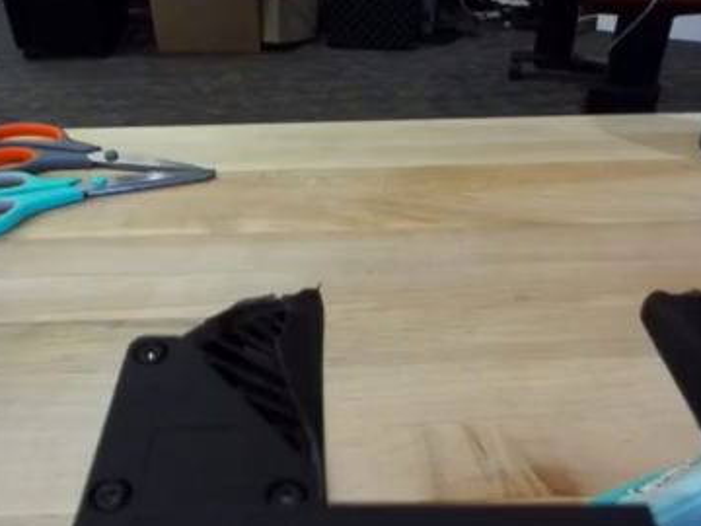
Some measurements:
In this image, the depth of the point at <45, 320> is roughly 43.9 cm.
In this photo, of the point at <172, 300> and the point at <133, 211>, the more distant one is the point at <133, 211>.
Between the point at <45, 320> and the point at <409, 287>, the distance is 23.3 cm.
